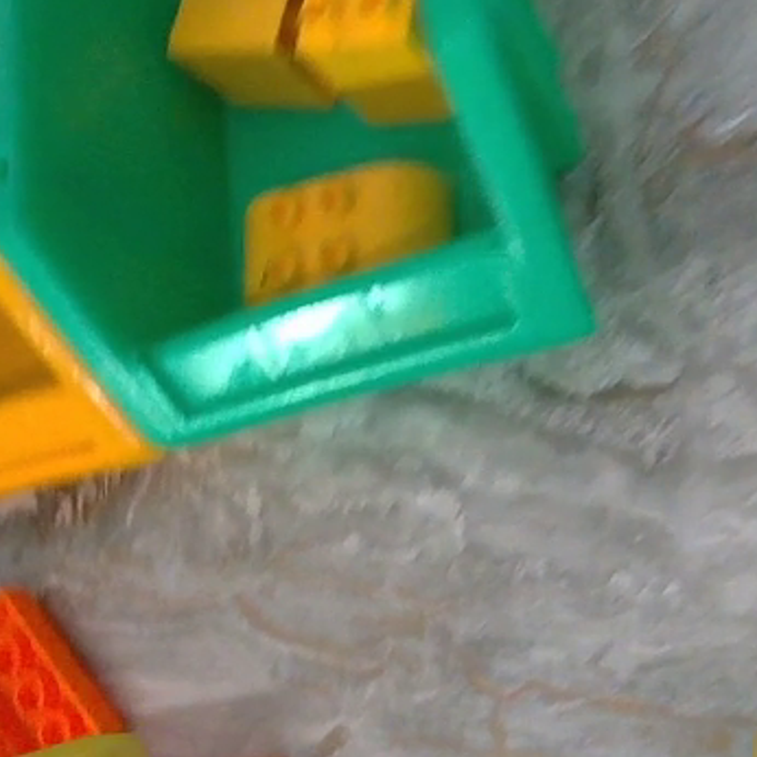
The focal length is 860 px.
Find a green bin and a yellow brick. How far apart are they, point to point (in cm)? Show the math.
Green bin: at (127, 173), depth ≈ 22.2 cm
Yellow brick: at (322, 228), depth ≈ 22.1 cm
Difference in the image plane ≈ 5.3 cm
Depth difference = 22.2 - 22.1 = 0.1 cm
Total distance = √(difference in the image plane² + depth difference²) = √(5.3² + 0.1²) = 5.3 cm
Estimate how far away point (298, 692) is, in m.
0.23
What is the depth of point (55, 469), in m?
0.24
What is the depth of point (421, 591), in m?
0.22
